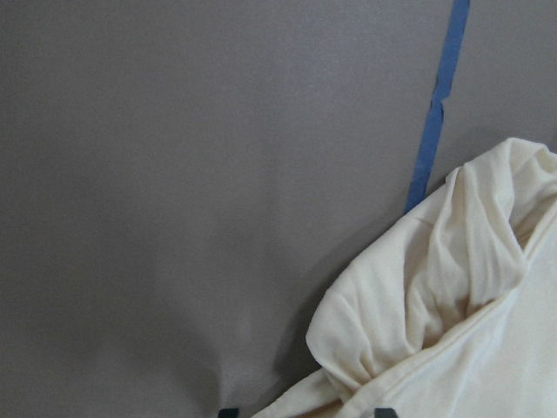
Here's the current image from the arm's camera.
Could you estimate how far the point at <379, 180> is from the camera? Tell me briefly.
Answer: In camera coordinates, the point at <379, 180> has a depth of 0.178 meters.
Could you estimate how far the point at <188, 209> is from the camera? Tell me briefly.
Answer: In camera coordinates, the point at <188, 209> has a depth of 0.152 meters.
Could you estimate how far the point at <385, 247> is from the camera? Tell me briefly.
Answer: In camera coordinates, the point at <385, 247> has a depth of 0.172 meters.
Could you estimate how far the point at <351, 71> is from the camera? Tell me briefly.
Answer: In camera coordinates, the point at <351, 71> has a depth of 0.172 meters.
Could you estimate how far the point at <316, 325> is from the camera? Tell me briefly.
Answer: In camera coordinates, the point at <316, 325> has a depth of 0.160 meters.
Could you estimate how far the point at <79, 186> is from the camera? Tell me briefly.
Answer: In camera coordinates, the point at <79, 186> has a depth of 0.140 meters.
